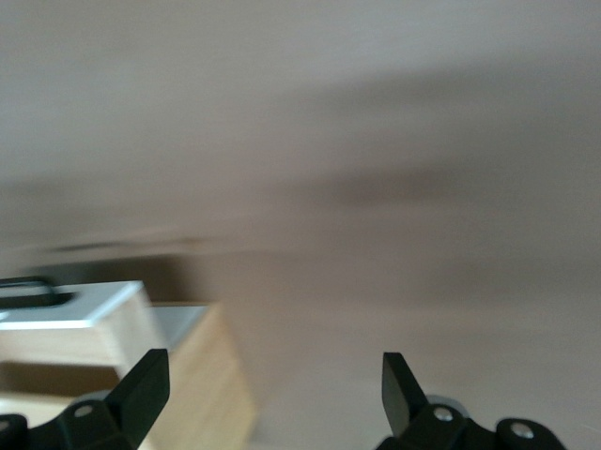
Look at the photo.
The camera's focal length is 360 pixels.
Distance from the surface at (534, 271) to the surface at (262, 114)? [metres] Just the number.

0.370

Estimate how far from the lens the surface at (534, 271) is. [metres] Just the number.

0.425

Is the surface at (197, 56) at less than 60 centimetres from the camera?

Yep

